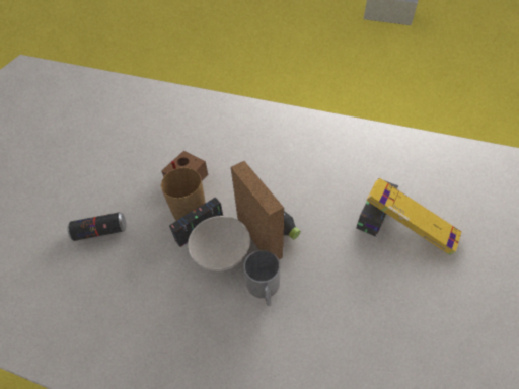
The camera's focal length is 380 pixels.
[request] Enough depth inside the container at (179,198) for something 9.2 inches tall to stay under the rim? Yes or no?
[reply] No
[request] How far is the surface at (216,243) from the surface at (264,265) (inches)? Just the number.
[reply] 5.5
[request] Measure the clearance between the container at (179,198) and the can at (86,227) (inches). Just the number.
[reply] 4.9
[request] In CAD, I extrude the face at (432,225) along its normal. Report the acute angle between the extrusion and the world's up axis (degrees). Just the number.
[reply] 19
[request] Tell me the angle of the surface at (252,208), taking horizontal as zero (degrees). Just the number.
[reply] 90
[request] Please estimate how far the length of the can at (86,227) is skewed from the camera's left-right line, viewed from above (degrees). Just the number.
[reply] 13
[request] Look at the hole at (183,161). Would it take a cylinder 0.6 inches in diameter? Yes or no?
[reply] Yes
